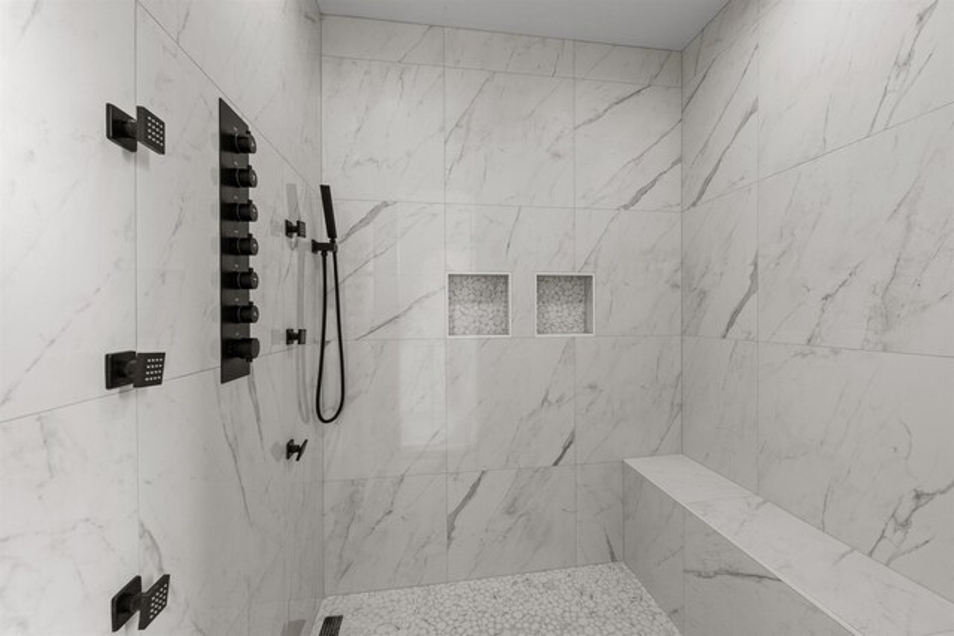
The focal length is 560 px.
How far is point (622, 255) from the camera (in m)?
2.396
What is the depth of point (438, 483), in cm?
227.6
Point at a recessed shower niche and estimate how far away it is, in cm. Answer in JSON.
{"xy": [479, 304], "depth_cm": 237.9}
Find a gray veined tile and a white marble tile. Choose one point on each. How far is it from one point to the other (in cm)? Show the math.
Gray veined tile: at (722, 122), depth ≈ 217.6 cm
White marble tile: at (178, 210), depth ≈ 112.8 cm
Offset across the image ≈ 165.2 cm
Depth offset = 217.6 − 112.8 = 104.8 cm
Distance = √(offset across the image² + depth offset²) = √(165.2² + 104.8²) = 195.6 cm
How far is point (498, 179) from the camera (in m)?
2.289
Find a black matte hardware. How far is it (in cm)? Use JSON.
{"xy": [237, 243], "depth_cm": 131.8}
